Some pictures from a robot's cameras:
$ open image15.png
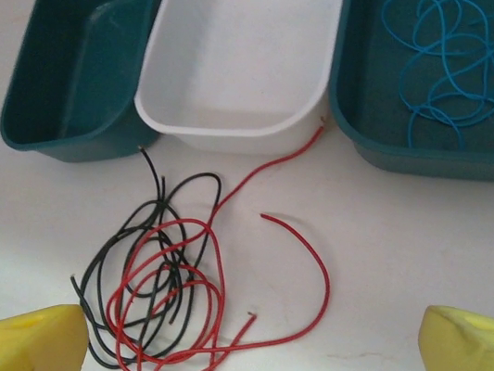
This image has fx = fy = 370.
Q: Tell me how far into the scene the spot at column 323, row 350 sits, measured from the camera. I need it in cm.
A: about 25.4cm
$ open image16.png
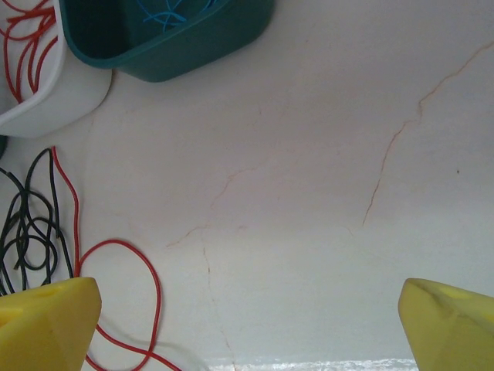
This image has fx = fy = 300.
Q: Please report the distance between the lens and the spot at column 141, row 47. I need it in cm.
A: about 19.9cm
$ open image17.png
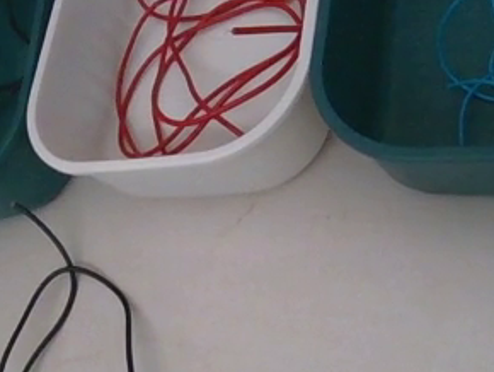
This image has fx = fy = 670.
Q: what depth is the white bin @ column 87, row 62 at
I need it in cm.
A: about 40.0cm
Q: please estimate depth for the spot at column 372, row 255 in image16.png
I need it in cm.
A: about 19.9cm
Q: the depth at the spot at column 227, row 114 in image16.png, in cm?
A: about 24.5cm
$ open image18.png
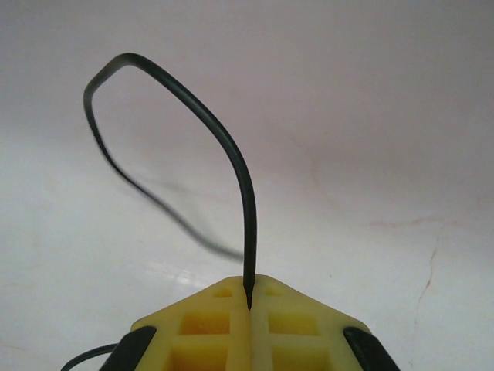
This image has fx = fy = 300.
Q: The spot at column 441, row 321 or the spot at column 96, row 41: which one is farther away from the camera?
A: the spot at column 96, row 41
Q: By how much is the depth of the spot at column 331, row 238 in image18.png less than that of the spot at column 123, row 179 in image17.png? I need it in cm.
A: 17.0cm
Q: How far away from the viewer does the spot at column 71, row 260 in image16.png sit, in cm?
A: about 29.8cm
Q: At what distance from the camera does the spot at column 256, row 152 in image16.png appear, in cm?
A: about 23.4cm
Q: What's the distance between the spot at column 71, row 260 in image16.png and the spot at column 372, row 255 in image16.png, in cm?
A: about 27.7cm
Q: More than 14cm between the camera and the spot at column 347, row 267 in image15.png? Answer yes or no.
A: yes
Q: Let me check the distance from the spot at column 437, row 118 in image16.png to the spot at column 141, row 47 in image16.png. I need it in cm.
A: about 19.6cm
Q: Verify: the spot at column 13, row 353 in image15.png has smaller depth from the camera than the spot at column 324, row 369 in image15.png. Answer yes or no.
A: yes
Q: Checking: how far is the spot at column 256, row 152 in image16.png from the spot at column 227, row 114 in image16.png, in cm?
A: about 4.1cm
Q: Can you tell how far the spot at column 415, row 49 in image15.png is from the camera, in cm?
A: about 30.0cm
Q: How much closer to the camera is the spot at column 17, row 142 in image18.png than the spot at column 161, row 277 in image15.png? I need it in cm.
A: 10.3cm
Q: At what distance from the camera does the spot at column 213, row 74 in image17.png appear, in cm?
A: about 39.9cm
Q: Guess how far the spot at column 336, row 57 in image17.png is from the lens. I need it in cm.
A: about 30.1cm
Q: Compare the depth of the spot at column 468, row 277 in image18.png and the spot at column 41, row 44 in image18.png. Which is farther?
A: the spot at column 41, row 44 in image18.png
